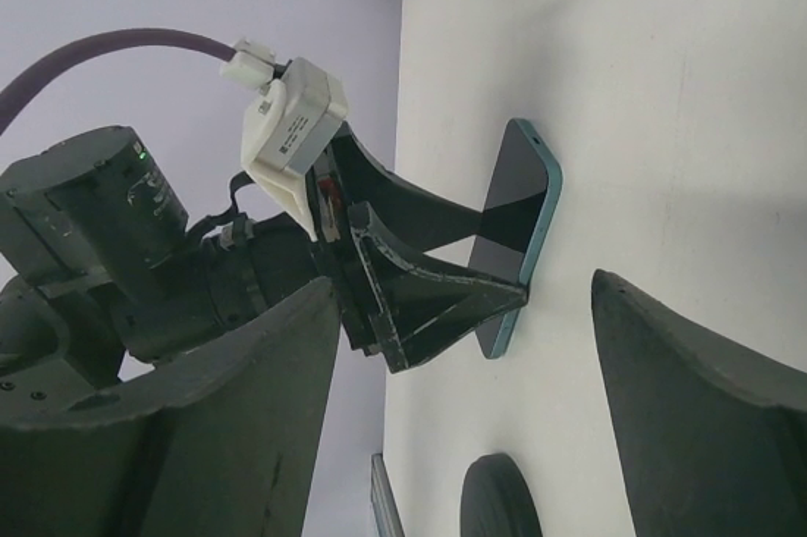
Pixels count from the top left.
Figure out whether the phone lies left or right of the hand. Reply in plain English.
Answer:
right
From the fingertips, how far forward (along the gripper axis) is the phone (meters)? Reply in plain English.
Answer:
About 0.133 meters, forward only.
